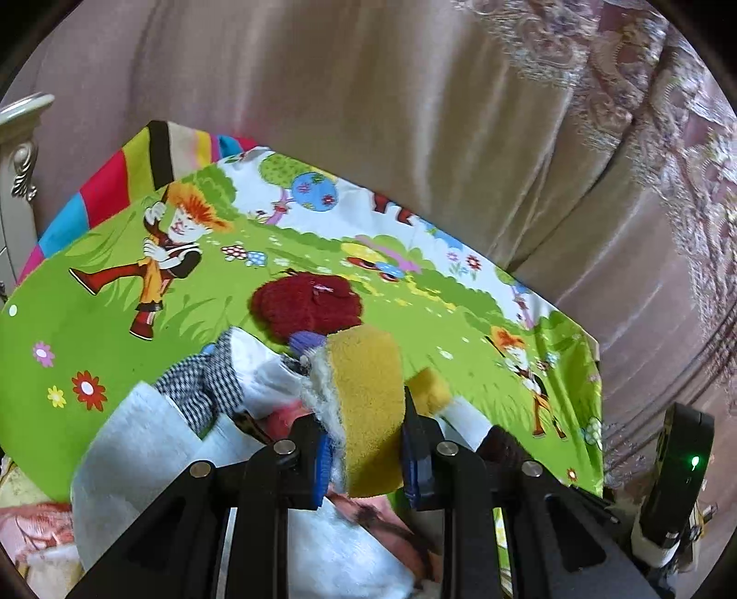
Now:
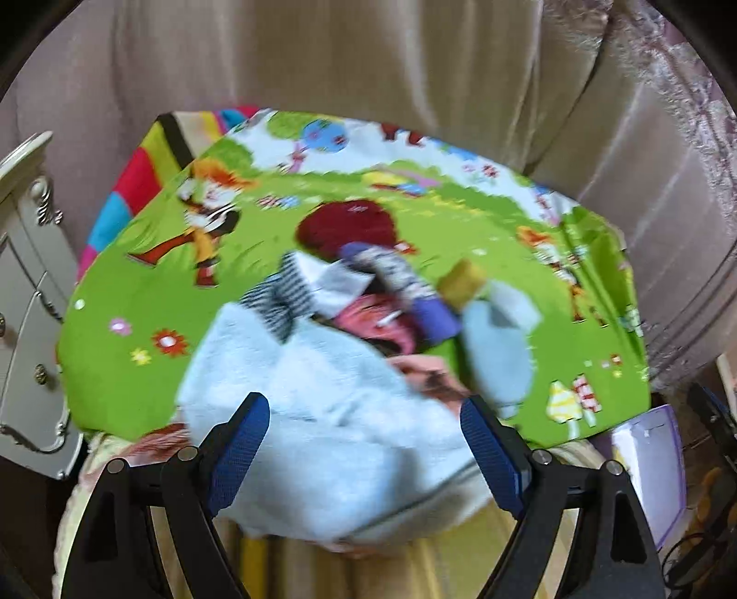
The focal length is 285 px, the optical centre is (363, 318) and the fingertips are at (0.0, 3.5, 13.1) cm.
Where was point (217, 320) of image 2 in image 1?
[130, 396]
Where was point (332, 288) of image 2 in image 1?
[268, 384]
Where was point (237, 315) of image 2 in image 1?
[148, 401]
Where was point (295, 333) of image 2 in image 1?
[214, 432]
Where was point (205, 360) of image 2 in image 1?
[106, 441]
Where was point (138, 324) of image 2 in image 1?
[61, 357]
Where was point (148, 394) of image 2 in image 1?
[54, 445]
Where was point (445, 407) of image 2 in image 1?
[376, 540]
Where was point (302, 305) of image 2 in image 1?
[228, 402]
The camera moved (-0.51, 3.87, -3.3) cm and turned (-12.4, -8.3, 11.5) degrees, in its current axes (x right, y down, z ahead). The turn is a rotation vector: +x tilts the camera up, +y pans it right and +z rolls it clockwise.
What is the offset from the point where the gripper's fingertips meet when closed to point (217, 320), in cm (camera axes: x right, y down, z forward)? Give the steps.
Match in image 1: (130, 396)
Lens distortion: too large to triangulate
Depth by eye ~ 16.2 cm
Right of the camera ~ -9.1 cm
Down from the camera ~ 0.2 cm
From the fingertips = (right, down, depth) - fingertips = (-9.1, 0.2, 16.2) - (0.0, 3.5, 13.1) = (-9.1, -3.3, 3.1) cm
Would the fingertips close on that exact spot? no
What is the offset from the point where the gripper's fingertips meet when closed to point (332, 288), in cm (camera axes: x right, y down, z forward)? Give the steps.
Match in image 1: (268, 384)
Lens distortion: too large to triangulate
Depth by eye ~ 23.8 cm
Right of the camera = (x - centre x) * depth / focal length = (332 - 363) * 23.8 / 285 = -2.6 cm
Down from the camera = (y - centre y) * depth / focal length = (288 - 318) * 23.8 / 285 = -2.5 cm
From the fingertips = (right, down, depth) - fingertips = (-2.6, -2.5, 23.8) - (0.0, 3.5, 13.1) = (-2.6, -6.0, 10.7) cm
Would the fingertips close on that exact spot? no
